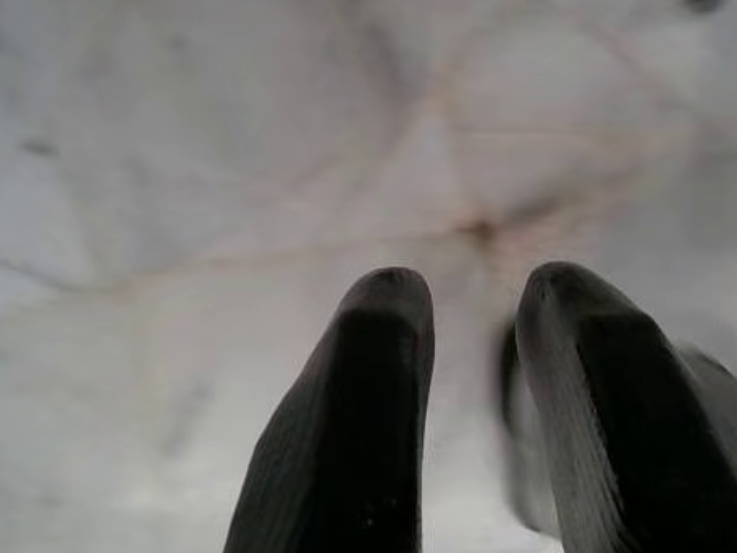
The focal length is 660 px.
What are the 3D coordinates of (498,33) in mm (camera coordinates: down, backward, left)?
(-246, -643, -131)

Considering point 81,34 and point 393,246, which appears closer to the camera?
point 393,246

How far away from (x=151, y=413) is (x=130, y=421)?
0.026 m

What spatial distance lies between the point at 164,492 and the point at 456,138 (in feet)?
1.521

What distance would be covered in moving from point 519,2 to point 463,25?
61 millimetres

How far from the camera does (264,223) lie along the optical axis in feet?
2.255

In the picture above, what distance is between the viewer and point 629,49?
24.37 inches

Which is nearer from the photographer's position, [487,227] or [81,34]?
[487,227]

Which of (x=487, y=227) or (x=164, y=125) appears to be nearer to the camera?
(x=487, y=227)

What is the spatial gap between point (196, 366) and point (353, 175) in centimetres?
24.9

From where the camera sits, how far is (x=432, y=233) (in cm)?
64.8

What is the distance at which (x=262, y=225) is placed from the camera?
68.8 cm

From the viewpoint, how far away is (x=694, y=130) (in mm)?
614

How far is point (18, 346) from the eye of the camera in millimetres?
759

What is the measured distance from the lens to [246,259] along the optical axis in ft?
2.248

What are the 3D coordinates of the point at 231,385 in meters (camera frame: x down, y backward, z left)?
(0.108, -0.678, 0.135)

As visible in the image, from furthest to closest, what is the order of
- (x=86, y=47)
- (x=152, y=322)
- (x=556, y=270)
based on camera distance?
1. (x=86, y=47)
2. (x=152, y=322)
3. (x=556, y=270)

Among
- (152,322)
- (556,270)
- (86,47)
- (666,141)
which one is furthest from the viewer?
(86,47)

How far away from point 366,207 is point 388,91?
0.124 m

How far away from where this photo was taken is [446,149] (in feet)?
2.121

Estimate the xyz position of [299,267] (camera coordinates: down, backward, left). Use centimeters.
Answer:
(-1.0, -67.1, 6.8)

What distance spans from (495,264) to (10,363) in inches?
21.19

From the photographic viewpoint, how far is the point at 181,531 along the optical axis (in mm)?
694
